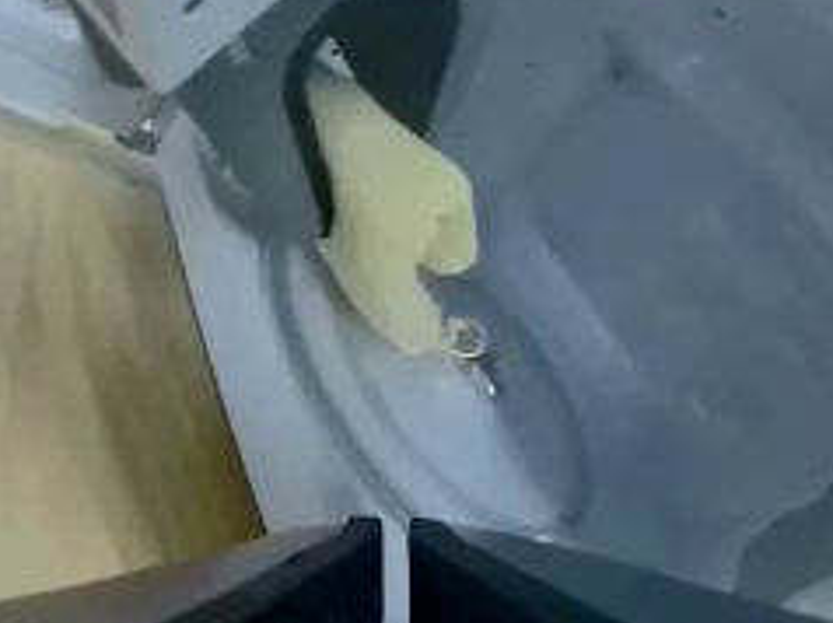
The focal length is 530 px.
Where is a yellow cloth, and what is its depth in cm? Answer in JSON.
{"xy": [404, 218], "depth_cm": 15.7}
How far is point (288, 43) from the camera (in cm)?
11.6
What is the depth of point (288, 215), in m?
0.163
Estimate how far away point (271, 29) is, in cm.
11.0
